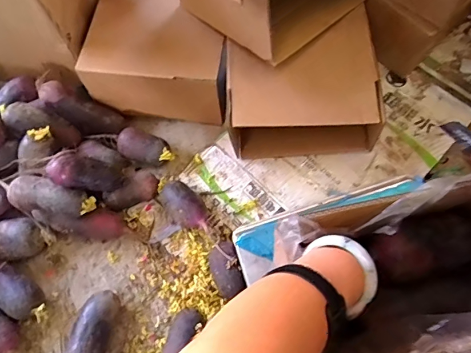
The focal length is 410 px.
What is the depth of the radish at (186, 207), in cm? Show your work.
Endpoints: (168, 182), (198, 228)
Actual size ≈ 9.9 cm
Apparent size = sqrt((198 - 168)^2 + (228 - 182)^2) = 55 px
Distance = focal length * actual size / apparent size = 410 * 9.9 / 55 = 73.8 cm
